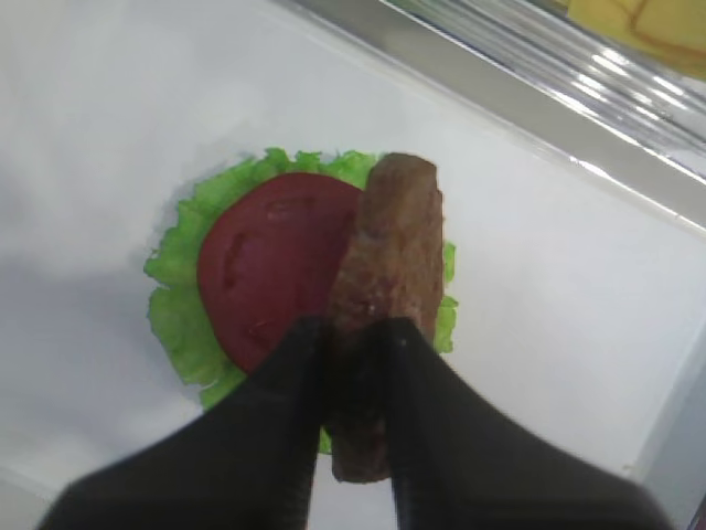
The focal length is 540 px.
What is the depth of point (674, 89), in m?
0.19
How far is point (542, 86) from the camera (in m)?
0.21
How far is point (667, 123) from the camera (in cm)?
20.0
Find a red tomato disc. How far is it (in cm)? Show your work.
Position in the image: (270, 256)
Edges: (234, 361), (299, 174)
Size in the image = sqrt((299 - 234)^2 + (361 - 174)^2) = 198 px
Real size ≈ 7.5 cm
Distance = focal length * real size / size in the image = 540 * 7.5 / 198 = 20.5 cm
